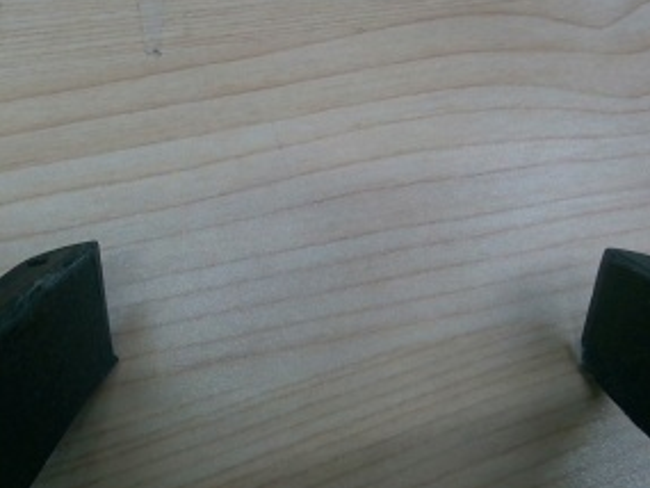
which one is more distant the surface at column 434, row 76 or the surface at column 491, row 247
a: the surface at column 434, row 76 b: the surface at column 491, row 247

a: the surface at column 434, row 76

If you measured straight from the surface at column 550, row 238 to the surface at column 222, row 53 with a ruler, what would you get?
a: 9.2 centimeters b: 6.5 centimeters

a: 9.2 centimeters

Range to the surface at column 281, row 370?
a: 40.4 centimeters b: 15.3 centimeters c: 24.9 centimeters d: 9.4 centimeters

d: 9.4 centimeters

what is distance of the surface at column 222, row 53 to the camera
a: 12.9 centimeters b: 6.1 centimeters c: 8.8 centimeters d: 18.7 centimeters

a: 12.9 centimeters

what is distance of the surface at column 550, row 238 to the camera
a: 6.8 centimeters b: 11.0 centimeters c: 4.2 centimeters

b: 11.0 centimeters

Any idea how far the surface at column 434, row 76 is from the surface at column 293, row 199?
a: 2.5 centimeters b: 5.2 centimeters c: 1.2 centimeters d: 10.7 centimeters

b: 5.2 centimeters

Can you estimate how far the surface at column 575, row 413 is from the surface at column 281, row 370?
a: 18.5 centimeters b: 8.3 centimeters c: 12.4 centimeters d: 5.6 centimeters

d: 5.6 centimeters

